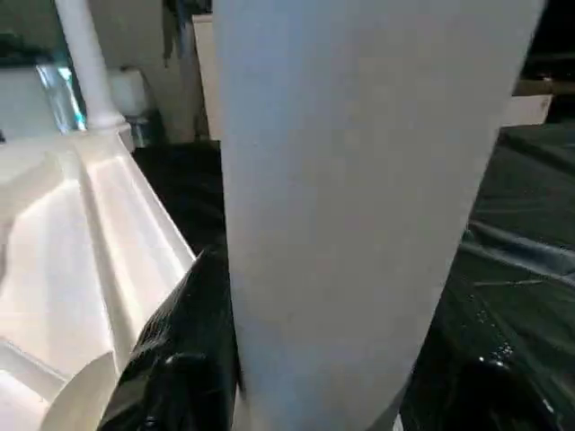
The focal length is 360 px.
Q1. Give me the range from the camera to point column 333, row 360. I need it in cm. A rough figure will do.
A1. 6

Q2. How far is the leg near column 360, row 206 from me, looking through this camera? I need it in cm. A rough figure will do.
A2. 5

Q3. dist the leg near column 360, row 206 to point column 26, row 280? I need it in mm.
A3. 260

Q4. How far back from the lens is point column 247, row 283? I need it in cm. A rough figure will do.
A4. 6

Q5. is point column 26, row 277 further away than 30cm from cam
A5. no

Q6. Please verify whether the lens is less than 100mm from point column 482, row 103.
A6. yes

